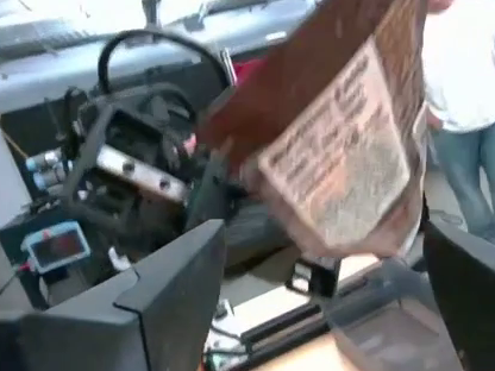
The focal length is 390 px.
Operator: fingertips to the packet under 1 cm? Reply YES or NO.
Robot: NO
